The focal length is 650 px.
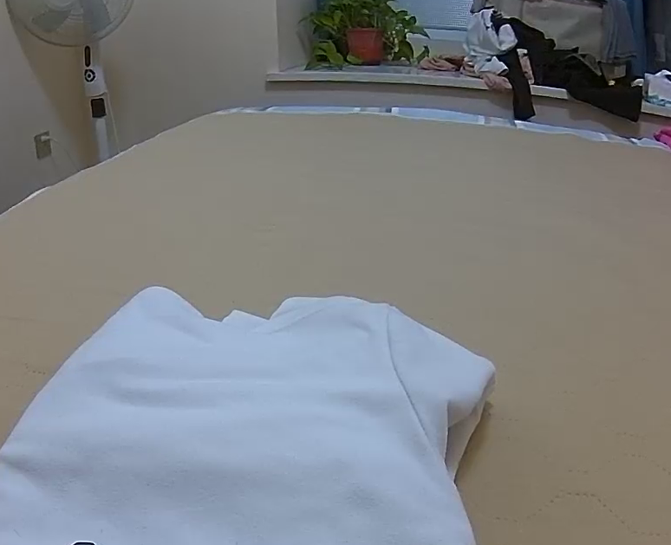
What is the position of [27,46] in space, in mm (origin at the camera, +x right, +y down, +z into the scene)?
(-1030, -836, 1999)

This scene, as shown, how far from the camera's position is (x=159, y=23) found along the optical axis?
2.184 m

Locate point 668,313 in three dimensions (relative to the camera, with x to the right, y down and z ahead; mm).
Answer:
(336, 26, 598)

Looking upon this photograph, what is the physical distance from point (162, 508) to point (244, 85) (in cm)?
213.9

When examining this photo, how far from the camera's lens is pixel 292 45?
234.5 centimetres

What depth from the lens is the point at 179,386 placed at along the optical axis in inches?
13.87

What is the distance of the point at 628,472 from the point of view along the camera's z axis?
37.3 cm

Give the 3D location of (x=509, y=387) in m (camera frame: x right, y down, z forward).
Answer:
(0.129, 0.081, 0.464)

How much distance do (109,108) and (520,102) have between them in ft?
4.644

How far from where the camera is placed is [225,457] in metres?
0.302

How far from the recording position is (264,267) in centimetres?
67.0

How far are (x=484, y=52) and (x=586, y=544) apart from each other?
206.1cm

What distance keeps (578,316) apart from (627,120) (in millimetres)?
1672

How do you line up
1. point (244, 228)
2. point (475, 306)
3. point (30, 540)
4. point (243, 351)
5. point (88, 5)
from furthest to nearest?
point (88, 5)
point (244, 228)
point (475, 306)
point (243, 351)
point (30, 540)

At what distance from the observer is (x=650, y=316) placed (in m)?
0.587

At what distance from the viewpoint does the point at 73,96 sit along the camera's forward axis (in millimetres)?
2199

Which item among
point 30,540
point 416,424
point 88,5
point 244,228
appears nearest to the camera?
point 30,540

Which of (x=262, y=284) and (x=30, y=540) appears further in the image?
(x=262, y=284)

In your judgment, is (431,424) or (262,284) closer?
(431,424)

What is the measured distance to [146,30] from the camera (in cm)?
219.1

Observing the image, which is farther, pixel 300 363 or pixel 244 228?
pixel 244 228

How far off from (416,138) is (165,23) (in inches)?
50.99

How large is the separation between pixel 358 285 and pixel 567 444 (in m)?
0.282
